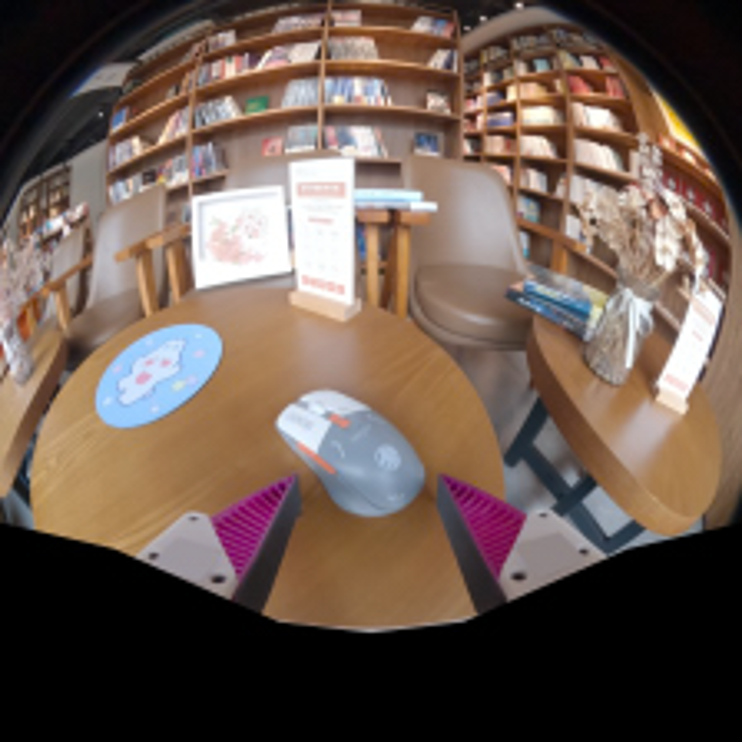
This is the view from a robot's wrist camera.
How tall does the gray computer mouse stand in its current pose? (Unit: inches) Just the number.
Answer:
1.5
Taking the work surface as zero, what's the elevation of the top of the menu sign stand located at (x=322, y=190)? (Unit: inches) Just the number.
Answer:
8.0
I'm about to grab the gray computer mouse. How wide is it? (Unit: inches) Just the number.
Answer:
2.3
